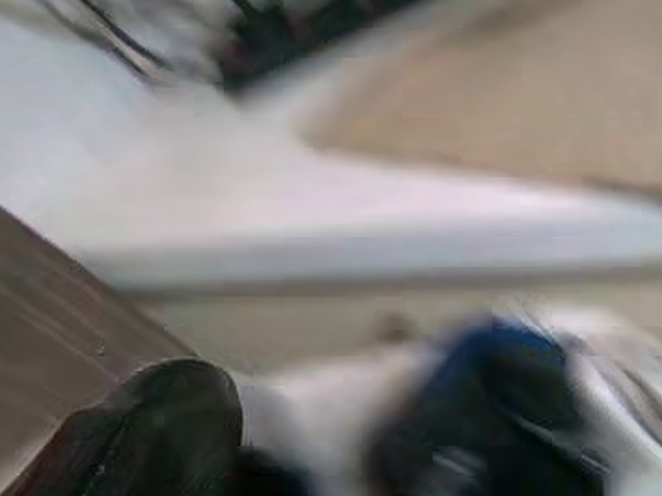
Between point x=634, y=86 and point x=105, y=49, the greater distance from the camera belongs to point x=105, y=49.
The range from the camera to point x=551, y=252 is 36.8 centimeters.
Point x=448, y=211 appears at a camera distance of 41.5 centimeters.
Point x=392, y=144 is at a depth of 48.1 centimeters.
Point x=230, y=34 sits 69.4 centimeters from the camera.
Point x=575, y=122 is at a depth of 42.2 centimeters.
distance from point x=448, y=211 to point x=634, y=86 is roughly 12.8 centimeters
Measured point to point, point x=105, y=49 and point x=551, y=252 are 44.0 centimeters apart.
